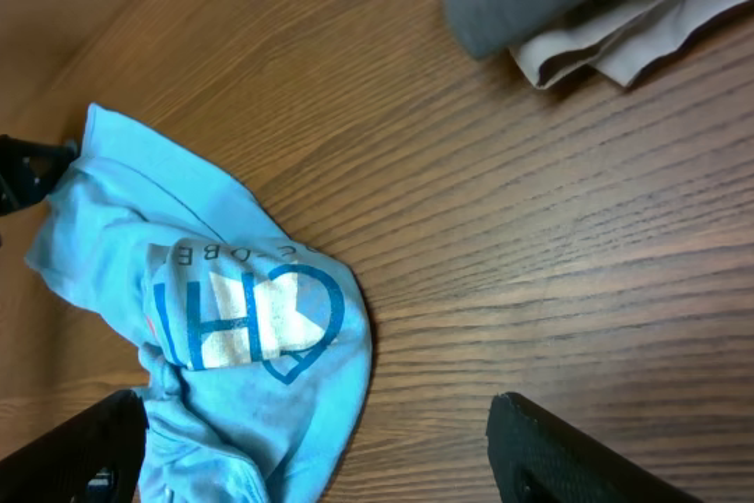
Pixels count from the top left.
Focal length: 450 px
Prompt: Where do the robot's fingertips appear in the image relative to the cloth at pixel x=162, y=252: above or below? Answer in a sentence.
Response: In the image, the robot's fingertips are below the cloth at pixel x=162, y=252.

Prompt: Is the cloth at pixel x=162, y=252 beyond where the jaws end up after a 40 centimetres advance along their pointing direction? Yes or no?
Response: No

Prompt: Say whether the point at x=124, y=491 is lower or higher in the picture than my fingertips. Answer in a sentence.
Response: In the picture, the point at x=124, y=491 appears lower than the fingertips.

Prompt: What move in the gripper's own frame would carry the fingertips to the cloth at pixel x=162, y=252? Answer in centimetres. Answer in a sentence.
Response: Move 9.8 centimetres to the left, 5.0 centimetres down and 18.8 centimetres forward.

